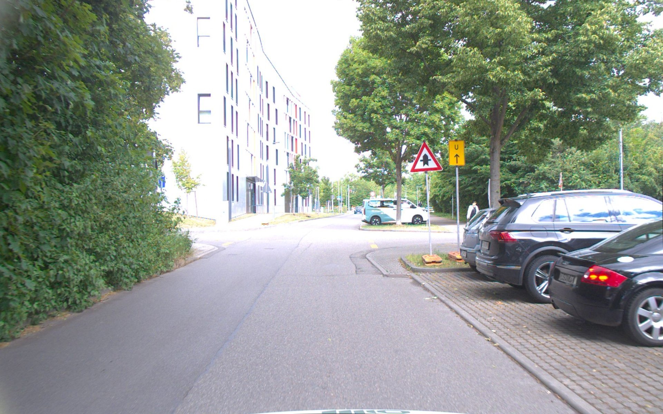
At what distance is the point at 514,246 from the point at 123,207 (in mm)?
6192

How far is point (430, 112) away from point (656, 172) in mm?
13784

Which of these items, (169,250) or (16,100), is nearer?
(16,100)

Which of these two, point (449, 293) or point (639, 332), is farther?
point (449, 293)

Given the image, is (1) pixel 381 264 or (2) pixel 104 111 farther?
(1) pixel 381 264

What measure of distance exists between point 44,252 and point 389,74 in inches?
398

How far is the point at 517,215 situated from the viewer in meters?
8.82

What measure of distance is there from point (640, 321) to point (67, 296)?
7.09m

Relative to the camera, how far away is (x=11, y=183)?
228 inches

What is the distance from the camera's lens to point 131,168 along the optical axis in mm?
9926

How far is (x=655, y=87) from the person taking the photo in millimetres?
11935

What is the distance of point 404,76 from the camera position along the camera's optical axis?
1507 cm

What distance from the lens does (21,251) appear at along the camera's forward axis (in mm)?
5852

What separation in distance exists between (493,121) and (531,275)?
6817 millimetres

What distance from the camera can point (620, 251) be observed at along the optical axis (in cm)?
638

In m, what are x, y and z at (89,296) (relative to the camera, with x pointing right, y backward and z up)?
(-3.45, -7.78, -1.24)

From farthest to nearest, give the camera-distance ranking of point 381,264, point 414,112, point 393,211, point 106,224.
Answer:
point 393,211 > point 414,112 > point 381,264 > point 106,224

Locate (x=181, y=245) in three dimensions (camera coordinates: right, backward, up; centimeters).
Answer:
(-382, -1374, -97)

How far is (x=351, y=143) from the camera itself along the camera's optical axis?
3807 cm

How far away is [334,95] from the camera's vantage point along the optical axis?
36459mm

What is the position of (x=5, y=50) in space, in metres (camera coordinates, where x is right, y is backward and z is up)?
(-3.12, -5.25, 1.38)

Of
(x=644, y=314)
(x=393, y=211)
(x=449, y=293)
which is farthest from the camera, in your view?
(x=393, y=211)

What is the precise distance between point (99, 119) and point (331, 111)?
27.9 metres
